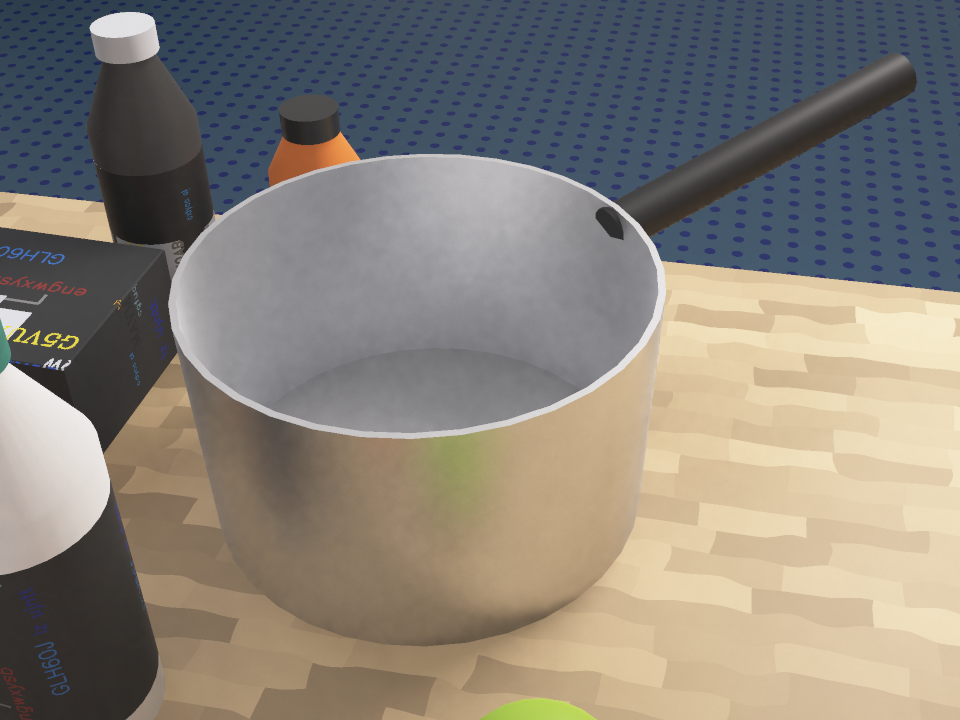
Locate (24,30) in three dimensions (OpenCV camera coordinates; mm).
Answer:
(-929, -672, 2499)

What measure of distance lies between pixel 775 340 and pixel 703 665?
8.68 inches

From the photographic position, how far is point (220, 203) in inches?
76.90

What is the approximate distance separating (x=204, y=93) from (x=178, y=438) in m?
1.79

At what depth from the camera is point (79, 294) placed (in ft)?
1.92

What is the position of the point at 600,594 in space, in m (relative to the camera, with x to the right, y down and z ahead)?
(0.050, 0.098, 0.514)

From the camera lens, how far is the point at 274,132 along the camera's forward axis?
7.015 feet

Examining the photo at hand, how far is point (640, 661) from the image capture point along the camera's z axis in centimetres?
48.6

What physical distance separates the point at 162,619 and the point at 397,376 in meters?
0.18

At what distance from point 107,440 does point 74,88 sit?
1875 millimetres

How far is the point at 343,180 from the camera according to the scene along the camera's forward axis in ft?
1.88

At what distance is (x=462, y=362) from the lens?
2.070 feet

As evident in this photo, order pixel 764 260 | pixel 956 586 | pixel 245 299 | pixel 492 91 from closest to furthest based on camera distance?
pixel 956 586 < pixel 245 299 < pixel 764 260 < pixel 492 91

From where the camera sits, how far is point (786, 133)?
559 millimetres

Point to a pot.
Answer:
(443, 346)

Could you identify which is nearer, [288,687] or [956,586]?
[288,687]

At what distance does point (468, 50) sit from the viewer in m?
2.39

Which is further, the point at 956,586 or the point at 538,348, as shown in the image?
the point at 538,348
